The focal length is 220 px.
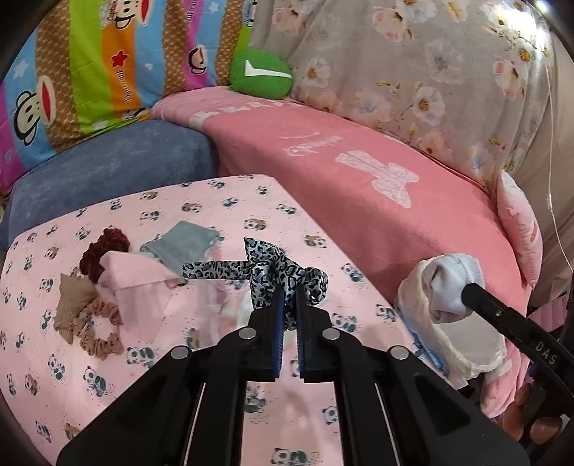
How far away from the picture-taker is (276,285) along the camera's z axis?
11.8cm

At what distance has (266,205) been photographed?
39.6 centimetres

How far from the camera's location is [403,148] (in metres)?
0.794

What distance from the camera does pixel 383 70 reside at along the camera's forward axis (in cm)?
71.3

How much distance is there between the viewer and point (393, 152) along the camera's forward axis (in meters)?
0.710

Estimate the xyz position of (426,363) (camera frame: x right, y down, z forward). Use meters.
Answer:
(0.182, 0.174, 0.220)

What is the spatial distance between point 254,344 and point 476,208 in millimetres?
819

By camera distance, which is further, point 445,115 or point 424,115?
point 424,115

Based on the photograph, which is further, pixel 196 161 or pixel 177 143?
pixel 196 161

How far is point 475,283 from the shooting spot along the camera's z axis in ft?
0.409

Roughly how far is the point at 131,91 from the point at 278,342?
94.9cm

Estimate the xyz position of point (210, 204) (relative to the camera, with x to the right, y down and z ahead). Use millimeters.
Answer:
(-141, -54, 363)

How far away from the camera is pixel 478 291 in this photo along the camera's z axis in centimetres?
11.8

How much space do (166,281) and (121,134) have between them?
71.4 centimetres

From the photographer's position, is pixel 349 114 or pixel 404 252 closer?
pixel 404 252

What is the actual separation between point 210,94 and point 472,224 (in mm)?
1109

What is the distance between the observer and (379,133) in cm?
89.1
